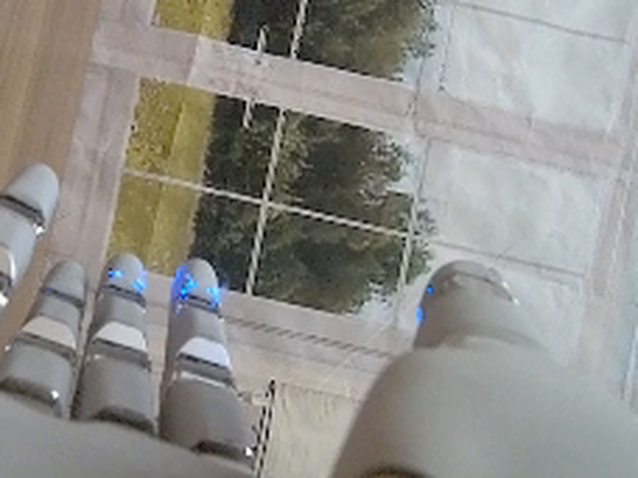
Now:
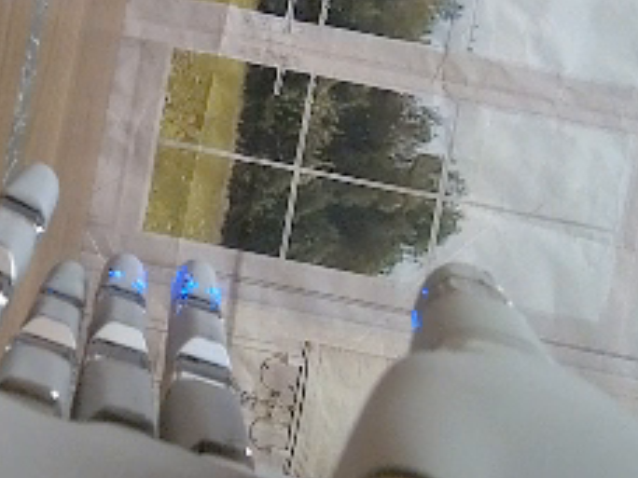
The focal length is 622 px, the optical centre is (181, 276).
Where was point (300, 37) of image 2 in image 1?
[271, 71]
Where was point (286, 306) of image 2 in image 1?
[251, 343]
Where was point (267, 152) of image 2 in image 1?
[235, 185]
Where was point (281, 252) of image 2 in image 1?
[247, 288]
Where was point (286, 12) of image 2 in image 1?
[257, 45]
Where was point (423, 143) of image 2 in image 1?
[393, 182]
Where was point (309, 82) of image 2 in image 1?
[278, 116]
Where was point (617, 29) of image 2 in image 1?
[587, 73]
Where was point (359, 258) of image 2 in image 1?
[327, 296]
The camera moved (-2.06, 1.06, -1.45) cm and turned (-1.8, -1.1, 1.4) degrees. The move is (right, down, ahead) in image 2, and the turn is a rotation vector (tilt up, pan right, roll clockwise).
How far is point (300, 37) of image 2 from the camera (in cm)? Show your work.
Match in image 1: (271, 71)
Lens distortion: small, but non-square pixels can throw off triangulation
Depth ≈ 54.5 cm
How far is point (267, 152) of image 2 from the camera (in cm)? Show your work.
Match in image 1: (235, 185)
Lens distortion: small, but non-square pixels can throw off triangulation
Depth ≈ 54.5 cm
